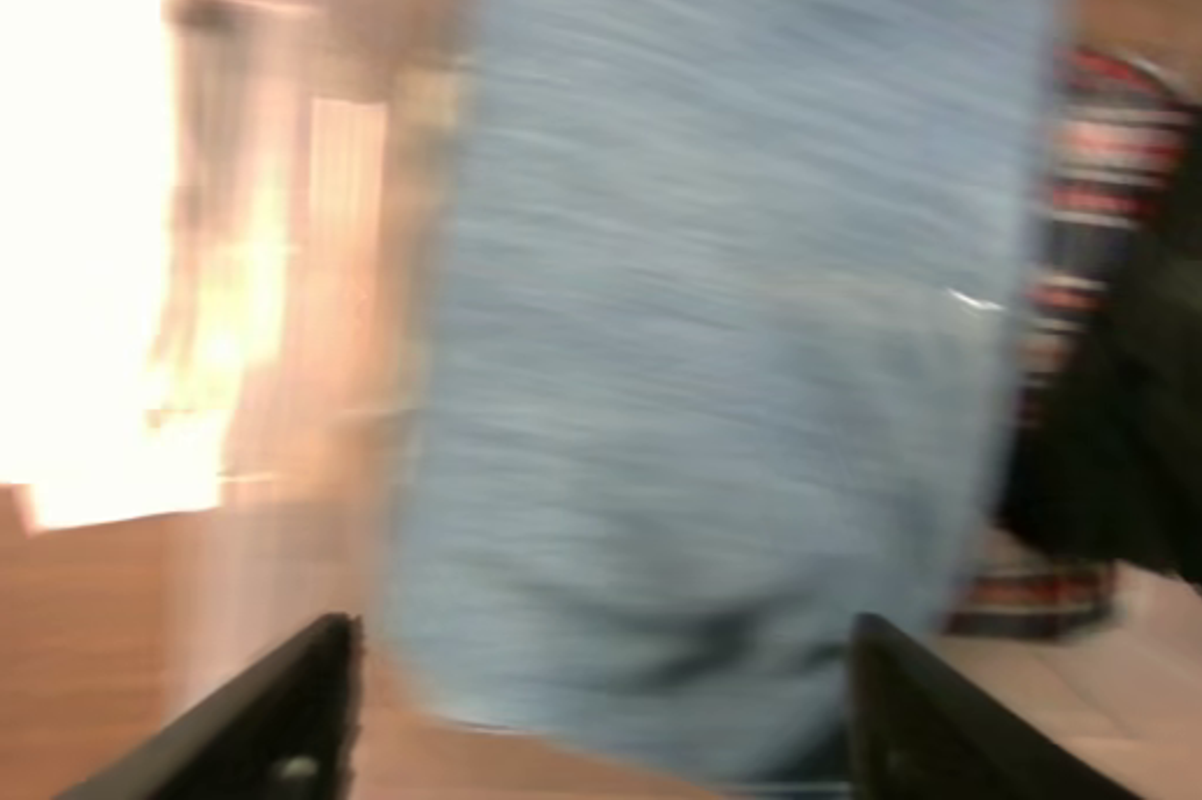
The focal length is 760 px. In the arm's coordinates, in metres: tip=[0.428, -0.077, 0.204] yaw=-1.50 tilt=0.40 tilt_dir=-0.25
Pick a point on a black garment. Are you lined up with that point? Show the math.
Black garment: pixel (1182, 463)
Where the gripper would land: (555, 488)
Offset right in the image ≈ 0.192 m
Offset up in the image ≈ 0.000 m
Image right, in the arm's axes = (cos(yaw), sin(yaw)) = (cos(-1.50), sin(-1.50)) = (0.071, -0.997)
Image up, in the arm's axes = (-sin(yaw), cos(yaw)) = (0.997, 0.071)
Move = offset right × image right + offset up × image up = 0.192 × (0.071, -0.997) + 0.000 × (0.997, 0.071) = (0.014, -0.191) m
Target = tip + move = (0.428, -0.077) + (0.014, -0.191) = (0.442, -0.268) m
Distance to move = √(0.014² + (-0.191)²) = 0.192 m
Lined up (within 0.02 m)? 0.192 ≥ 0.02, so no
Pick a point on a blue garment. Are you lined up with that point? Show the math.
Blue garment: pixel (738, 233)
Where the gripper would land: (555, 488)
Offset right in the image ≈ 0.045 m
Offset up in the image ≈ 0.064 m
Image right, in the arm's axes = (cos(yaw), sin(yaw)) = (cos(-1.50), sin(-1.50)) = (0.071, -0.997)
Image up, in the arm's axes = (-sin(yaw), cos(yaw)) = (0.997, 0.071)
Move = offset right × image right + offset up × image up = 0.045 × (0.071, -0.997) + 0.064 × (0.997, 0.071) = (0.067, -0.040) m
Target = tip + move = (0.428, -0.077) + (0.067, -0.040) = (0.495, -0.117) m
Distance to move = √(0.067² + (-0.040)²) = 0.078 m
Lined up (within 0.02 m)? 0.078 ≥ 0.02, so no
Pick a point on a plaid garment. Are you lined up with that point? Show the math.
Plaid garment: pixel (1038, 594)
Where the gripper would land: (555, 488)
Offset right in the image ≈ 0.180 m
Offset up in the image ≈ -0.056 m
Image right, in the arm's axes = (cos(yaw), sin(yaw)) = (cos(-1.50), sin(-1.50)) = (0.071, -0.997)
Image up, in the arm's axes = (-sin(yaw), cos(yaw)) = (0.997, 0.071)
Move = offset right × image right + offset up × image up = 0.180 × (0.071, -0.997) + (-0.056) × (0.997, 0.071) = (-0.043, -0.183) m
Target = tip + move = (0.428, -0.077) + (-0.043, -0.183) = (0.385, -0.260) m
Distance to move = √((-0.043)² + (-0.183)²) = 0.188 m
Lined up (within 0.02 m)? 0.188 ≥ 0.02, so no
